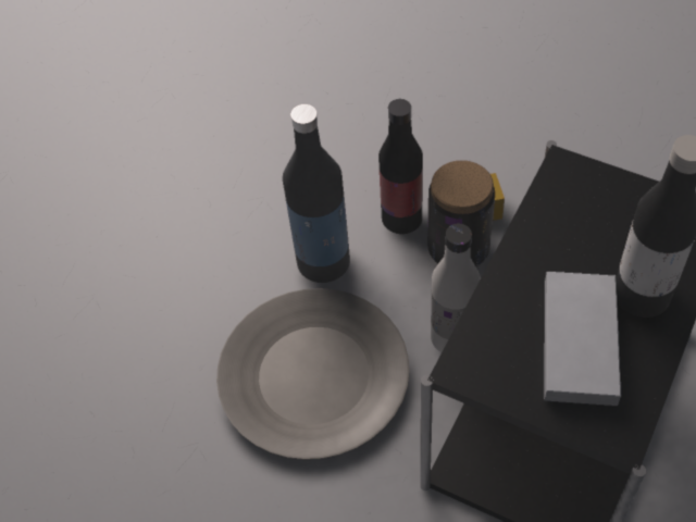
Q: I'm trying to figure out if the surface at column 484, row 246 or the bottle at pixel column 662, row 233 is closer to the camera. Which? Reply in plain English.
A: Between the bottle at pixel column 662, row 233 and the surface at column 484, row 246, the nearer to the camera turns out to be the bottle at pixel column 662, row 233.
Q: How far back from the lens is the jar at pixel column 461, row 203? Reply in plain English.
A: The jar at pixel column 461, row 203 appears at a camera distance of 1.29 m.
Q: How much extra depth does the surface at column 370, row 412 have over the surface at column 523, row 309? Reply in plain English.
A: From the camera, the surface at column 370, row 412 is more distant than the surface at column 523, row 309 by 0.23 m.
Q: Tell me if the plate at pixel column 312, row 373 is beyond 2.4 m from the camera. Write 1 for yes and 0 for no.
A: 0
